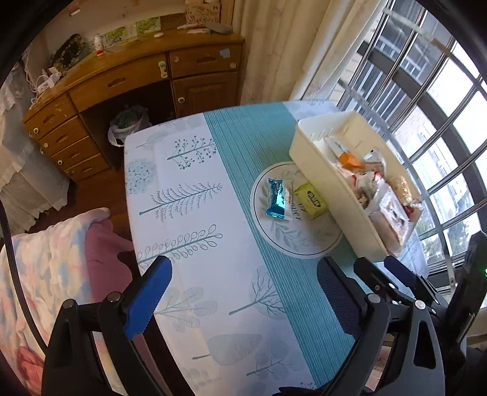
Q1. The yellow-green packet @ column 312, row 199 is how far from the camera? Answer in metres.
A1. 0.346 metres

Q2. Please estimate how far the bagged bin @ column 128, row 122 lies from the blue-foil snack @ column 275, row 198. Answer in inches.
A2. 45.3 inches

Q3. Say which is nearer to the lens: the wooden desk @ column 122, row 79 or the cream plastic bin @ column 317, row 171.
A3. The cream plastic bin

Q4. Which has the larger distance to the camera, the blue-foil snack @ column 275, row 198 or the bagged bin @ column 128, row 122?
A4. The bagged bin

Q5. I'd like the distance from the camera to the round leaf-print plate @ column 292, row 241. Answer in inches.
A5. 12.8 inches

